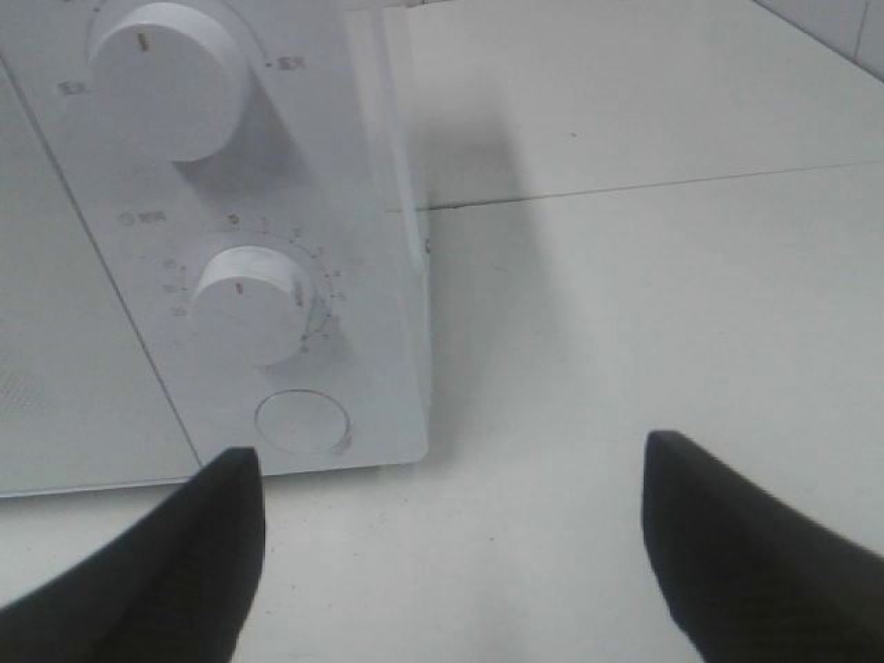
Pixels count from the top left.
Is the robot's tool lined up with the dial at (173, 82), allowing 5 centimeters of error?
No.
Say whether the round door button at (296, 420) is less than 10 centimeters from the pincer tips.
No.
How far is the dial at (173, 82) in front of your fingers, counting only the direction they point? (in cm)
9.4
